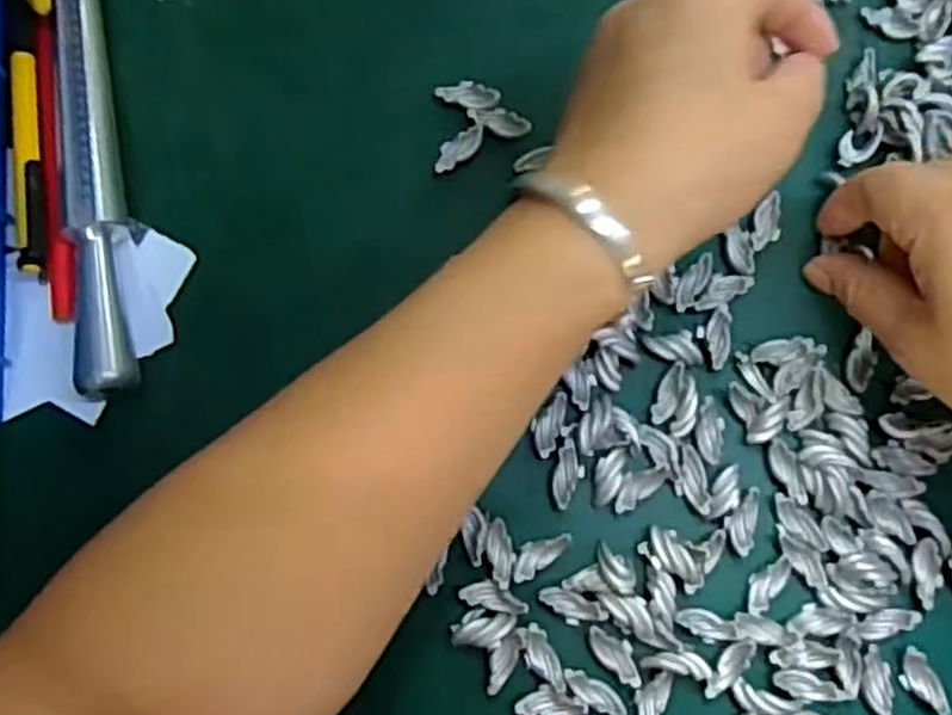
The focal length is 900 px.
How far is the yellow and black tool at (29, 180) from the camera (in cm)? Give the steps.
Edges: (22, 51), (31, 273)
True span parallel to the image plane ≈ 8.3 cm
Span in the image = √((31 - 22)² + (273 - 51)²) = 222 px
Depth = focal length · true span / span in the image = 900 · 8.3 / 222 = 33.6 cm
